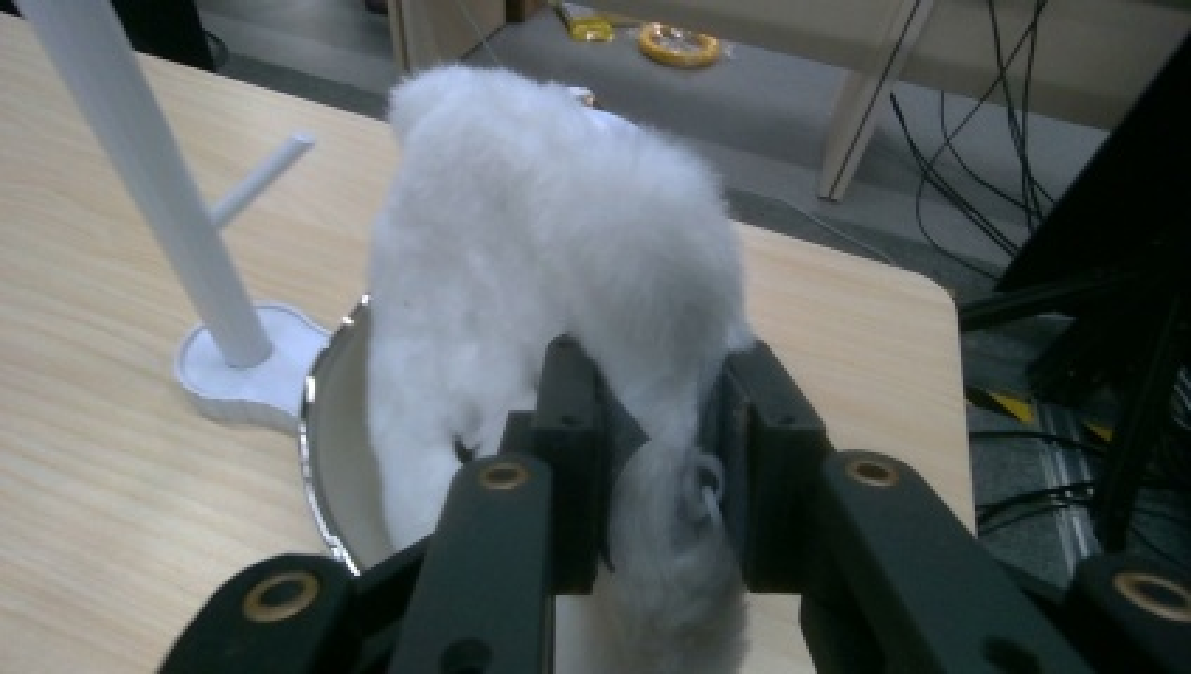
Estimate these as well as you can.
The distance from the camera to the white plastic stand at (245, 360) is 265 mm.
